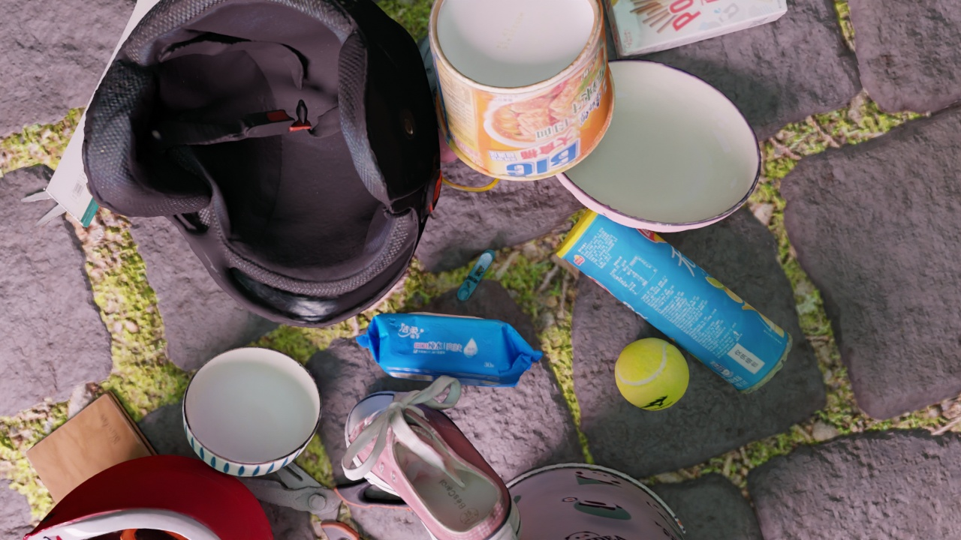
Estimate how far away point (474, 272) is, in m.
0.644
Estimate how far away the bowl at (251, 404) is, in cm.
62.2
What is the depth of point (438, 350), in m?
0.588
